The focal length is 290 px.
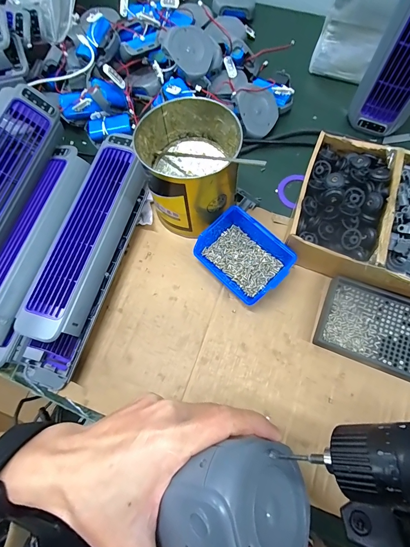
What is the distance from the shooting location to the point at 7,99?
37.8cm

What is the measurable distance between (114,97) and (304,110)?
1.030 ft

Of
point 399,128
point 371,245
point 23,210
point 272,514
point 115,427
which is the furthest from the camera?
point 399,128

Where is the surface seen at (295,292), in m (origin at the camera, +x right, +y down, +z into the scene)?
(0.122, 0.026, 0.393)

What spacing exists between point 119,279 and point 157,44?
1.247ft

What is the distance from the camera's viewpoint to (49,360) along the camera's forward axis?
36.5cm

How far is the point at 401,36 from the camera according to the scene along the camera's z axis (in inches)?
13.61

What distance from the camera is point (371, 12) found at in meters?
0.424

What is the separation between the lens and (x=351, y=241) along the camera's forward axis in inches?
13.13

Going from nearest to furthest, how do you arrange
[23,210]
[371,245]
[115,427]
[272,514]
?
1. [272,514]
2. [115,427]
3. [371,245]
4. [23,210]

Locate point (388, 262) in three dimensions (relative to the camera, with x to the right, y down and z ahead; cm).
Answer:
(21.5, -1.3, 34.2)

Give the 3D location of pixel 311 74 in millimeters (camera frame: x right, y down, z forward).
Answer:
(187, -350, 515)

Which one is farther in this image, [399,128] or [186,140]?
[399,128]

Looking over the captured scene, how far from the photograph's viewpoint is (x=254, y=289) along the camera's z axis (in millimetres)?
376

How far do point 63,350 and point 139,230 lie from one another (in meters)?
0.188

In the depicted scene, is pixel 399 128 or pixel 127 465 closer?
pixel 127 465

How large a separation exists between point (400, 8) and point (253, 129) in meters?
0.208

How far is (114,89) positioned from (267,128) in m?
0.251

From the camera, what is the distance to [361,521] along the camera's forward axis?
0.568 ft

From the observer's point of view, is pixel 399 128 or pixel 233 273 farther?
pixel 399 128

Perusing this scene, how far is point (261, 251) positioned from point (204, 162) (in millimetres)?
146

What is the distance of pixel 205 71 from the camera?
46.1cm

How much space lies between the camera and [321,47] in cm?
48.2
